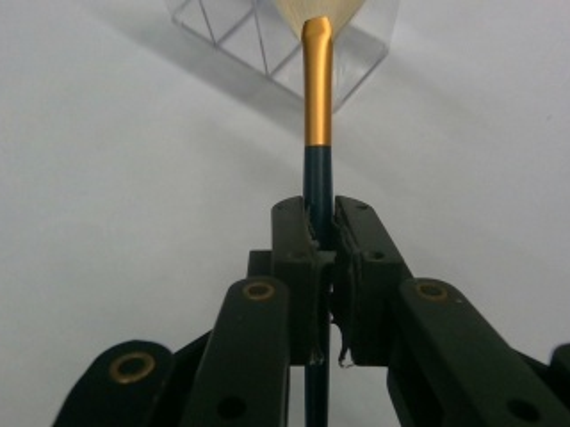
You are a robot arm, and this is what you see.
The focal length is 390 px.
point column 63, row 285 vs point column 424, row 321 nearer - Point column 424, row 321
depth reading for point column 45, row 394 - 16.8 cm
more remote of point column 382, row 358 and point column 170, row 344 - Point column 170, row 344
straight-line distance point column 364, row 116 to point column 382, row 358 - 14.9 cm
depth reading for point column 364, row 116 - 20.2 cm
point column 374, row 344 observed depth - 7.8 cm
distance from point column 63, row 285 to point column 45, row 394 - 4.8 cm
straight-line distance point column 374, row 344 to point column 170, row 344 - 11.9 cm
